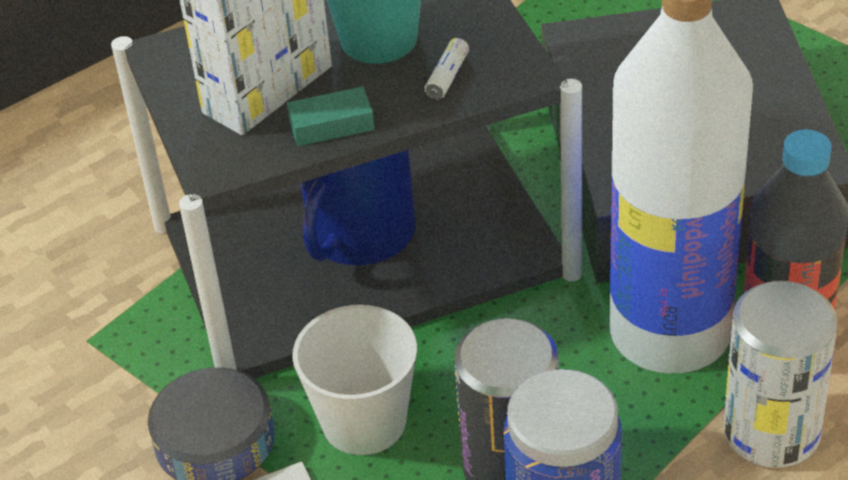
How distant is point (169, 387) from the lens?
1.284 metres

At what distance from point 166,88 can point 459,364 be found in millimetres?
293

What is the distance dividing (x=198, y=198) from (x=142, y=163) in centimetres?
20.6

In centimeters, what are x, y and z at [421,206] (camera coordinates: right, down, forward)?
(-0.2, -2.6, 142.8)

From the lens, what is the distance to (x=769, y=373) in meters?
1.177

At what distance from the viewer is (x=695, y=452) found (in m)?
1.261

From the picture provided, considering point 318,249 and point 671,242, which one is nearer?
point 671,242

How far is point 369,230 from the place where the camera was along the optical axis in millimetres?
1362

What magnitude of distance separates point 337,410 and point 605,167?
0.943 feet

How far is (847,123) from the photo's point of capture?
1.483m

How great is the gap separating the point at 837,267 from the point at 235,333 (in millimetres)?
433

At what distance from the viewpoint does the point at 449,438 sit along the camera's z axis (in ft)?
4.204

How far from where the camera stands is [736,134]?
116.5 cm

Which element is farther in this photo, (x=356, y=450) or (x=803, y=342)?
(x=356, y=450)

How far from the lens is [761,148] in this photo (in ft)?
4.483

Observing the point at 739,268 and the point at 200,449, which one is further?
the point at 739,268

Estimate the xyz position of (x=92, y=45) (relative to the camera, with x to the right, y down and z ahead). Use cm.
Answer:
(-30.2, -17.7, 167.8)

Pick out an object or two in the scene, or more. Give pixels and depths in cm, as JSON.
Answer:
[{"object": "block", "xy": [330, 116], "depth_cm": 122.2}, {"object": "can", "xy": [493, 386], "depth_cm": 115.3}]
